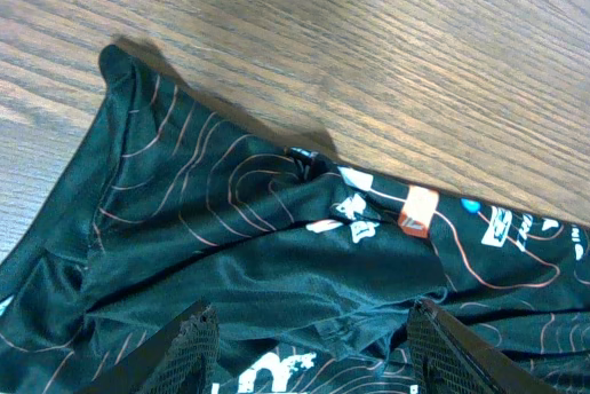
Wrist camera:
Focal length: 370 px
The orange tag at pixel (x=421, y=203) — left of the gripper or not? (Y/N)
N

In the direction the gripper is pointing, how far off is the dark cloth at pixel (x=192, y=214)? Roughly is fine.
12 centimetres

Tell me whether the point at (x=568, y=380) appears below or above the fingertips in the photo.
below

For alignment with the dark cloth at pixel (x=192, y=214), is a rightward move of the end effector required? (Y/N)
N

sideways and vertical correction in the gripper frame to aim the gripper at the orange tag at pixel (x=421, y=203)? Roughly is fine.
8 centimetres to the right, 6 centimetres down

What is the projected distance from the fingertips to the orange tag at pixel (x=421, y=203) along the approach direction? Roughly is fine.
18 centimetres

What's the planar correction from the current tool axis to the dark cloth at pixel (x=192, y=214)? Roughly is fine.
7 centimetres to the left, 4 centimetres down

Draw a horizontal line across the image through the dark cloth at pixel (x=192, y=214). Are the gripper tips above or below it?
below

